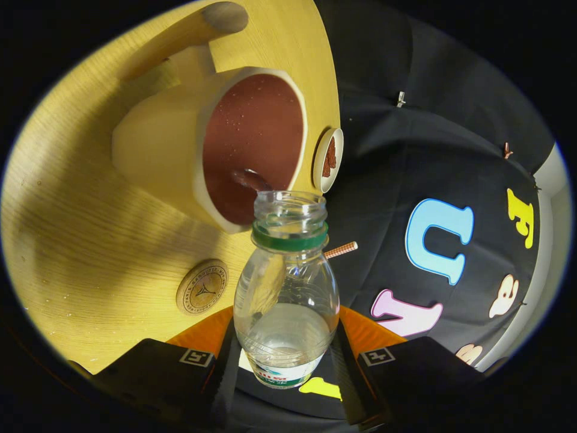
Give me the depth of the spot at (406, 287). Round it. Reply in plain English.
It's about 51 centimeters away.
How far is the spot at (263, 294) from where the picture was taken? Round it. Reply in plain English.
Its depth is about 9 centimeters.
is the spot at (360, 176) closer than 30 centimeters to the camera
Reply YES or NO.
NO.
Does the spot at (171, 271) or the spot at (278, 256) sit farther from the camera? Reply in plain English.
The spot at (171, 271) lies farther out.
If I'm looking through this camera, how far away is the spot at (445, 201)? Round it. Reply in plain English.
Maybe 57 centimeters.
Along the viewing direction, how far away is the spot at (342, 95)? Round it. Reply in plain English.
The camera is 78 centimeters from the spot at (342, 95).
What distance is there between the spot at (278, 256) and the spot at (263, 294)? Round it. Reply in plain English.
Straight line: 2 centimeters.
